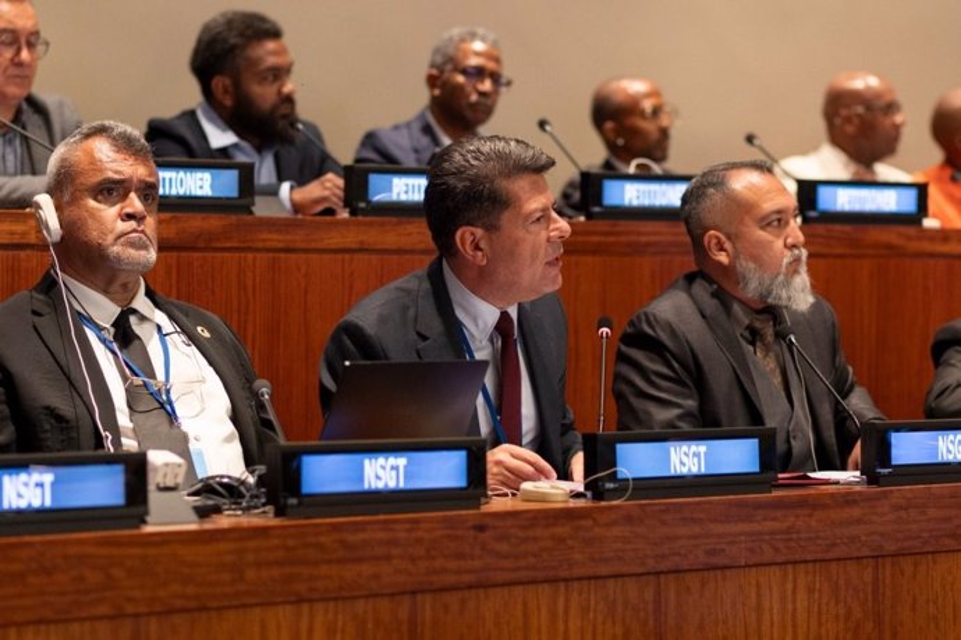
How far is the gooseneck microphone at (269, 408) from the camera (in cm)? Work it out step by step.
Edge pixels: (257, 378), (286, 439)
Physical span across the line of sight ≈ 10.6 cm
Apparent span = sqrt((286 - 257)^2 + (439 - 378)^2) = 68 px
Focal length ≈ 2530 px
Depth = focal length * physical span / apparent span = 2530 * 10.6 / 68 = 394.4 cm
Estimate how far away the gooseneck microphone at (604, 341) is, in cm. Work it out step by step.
Edge pixels: (604, 315), (604, 431)
Physical span across the line of sight ≈ 21.1 cm
Apparent span = 431 - 315 = 116 px
Depth = focal length * physical span / apparent span = 2530 * 21.1 / 116 = 460.2 cm
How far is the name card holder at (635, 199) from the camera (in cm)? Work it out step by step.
Edge pixels: (579, 187), (685, 190)
Physical span across the line of sight ≈ 27.2 cm
Apparent span = sqrt((685 - 579)^2 + (190 - 187)^2) = 106 px
Depth = focal length * physical span / apparent span = 2530 * 27.2 / 106 = 649.2 cm
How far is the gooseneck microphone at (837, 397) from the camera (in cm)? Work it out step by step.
Edge pixels: (779, 315), (858, 431)
Physical span across the line of sight ≈ 28.5 cm
Apparent span = sqrt((858 - 779)^2 + (431 - 315)^2) = 140 px
Depth = focal length * physical span / apparent span = 2530 * 28.5 / 140 = 515.0 cm
